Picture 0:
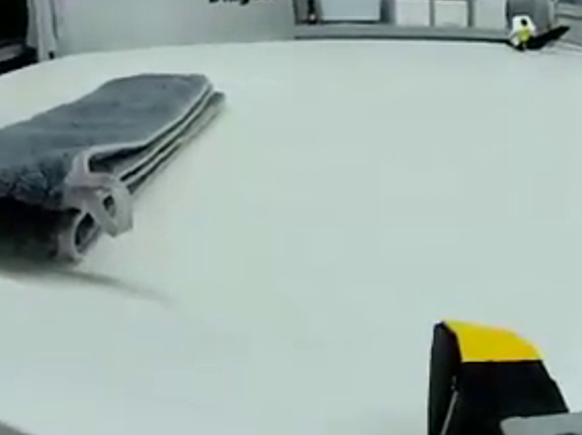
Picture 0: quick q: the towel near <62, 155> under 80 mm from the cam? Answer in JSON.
{"answer": false}

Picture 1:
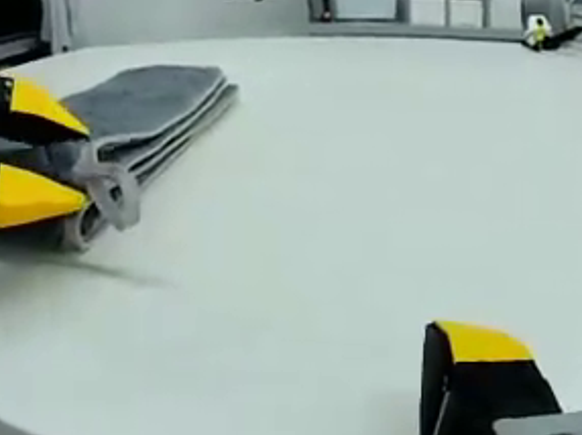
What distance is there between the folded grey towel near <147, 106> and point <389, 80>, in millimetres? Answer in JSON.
{"answer_mm": 376}

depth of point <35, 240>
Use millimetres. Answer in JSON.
{"answer_mm": 212}

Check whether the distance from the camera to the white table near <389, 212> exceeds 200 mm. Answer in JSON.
{"answer": true}

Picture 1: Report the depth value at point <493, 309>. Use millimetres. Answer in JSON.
{"answer_mm": 172}

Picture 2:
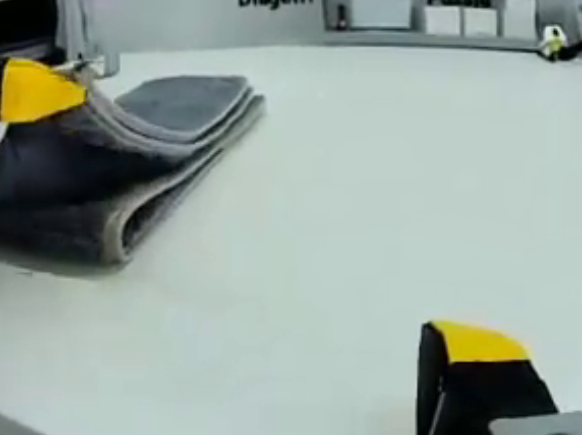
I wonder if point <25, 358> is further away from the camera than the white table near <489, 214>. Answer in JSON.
{"answer": false}

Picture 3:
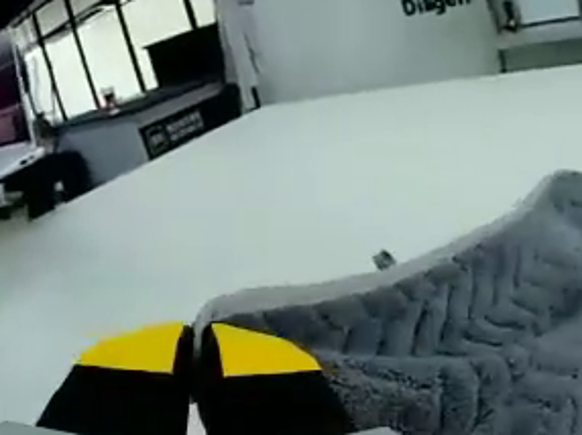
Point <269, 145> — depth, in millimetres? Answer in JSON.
{"answer_mm": 898}

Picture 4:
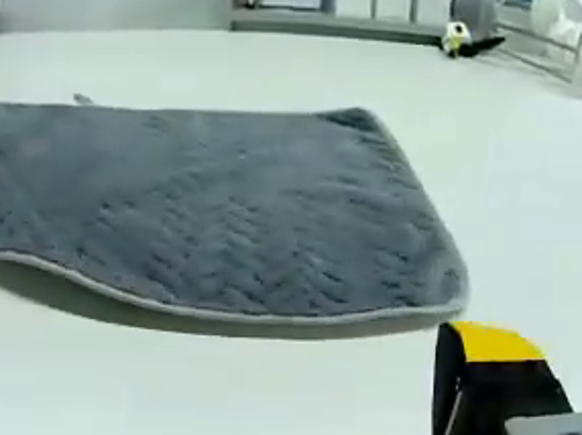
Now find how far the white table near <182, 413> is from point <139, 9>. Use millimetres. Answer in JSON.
{"answer_mm": 2916}

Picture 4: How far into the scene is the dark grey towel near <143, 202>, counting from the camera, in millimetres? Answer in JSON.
{"answer_mm": 308}

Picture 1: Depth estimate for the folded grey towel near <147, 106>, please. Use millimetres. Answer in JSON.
{"answer_mm": 346}

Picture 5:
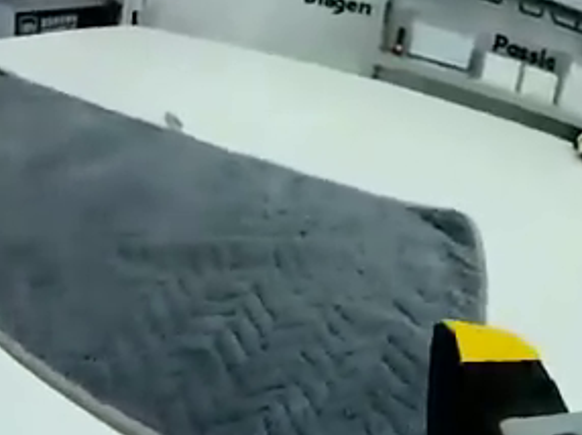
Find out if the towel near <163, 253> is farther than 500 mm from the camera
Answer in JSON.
{"answer": false}

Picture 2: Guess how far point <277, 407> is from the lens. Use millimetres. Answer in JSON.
{"answer_mm": 142}

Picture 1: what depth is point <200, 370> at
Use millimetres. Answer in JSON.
{"answer_mm": 146}

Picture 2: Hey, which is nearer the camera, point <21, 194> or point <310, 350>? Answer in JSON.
{"answer": "point <310, 350>"}

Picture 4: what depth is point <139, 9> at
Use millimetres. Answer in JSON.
{"answer_mm": 2501}

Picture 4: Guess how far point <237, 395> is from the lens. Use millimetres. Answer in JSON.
{"answer_mm": 188}

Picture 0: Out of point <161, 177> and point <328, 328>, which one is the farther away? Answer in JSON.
{"answer": "point <161, 177>"}

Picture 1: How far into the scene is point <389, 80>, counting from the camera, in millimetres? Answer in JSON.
{"answer_mm": 589}

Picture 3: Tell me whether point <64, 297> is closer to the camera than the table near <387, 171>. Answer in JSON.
{"answer": true}

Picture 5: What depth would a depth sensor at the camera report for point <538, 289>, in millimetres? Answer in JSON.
{"answer_mm": 358}

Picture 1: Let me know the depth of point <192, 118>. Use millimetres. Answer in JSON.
{"answer_mm": 351}

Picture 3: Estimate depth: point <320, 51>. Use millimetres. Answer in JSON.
{"answer_mm": 2785}

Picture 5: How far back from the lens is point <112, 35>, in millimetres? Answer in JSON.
{"answer_mm": 1023}

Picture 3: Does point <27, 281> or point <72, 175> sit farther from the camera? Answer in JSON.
{"answer": "point <72, 175>"}

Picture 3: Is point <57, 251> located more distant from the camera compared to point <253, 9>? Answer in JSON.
{"answer": false}

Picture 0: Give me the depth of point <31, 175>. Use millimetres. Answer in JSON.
{"answer_mm": 186}

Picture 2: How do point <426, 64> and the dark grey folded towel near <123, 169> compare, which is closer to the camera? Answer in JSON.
{"answer": "dark grey folded towel near <123, 169>"}

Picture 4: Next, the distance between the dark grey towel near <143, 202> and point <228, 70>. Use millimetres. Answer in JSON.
{"answer_mm": 482}

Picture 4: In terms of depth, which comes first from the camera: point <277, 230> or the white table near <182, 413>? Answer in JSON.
{"answer": "white table near <182, 413>"}

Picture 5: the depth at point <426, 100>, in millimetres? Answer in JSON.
{"answer_mm": 1008}

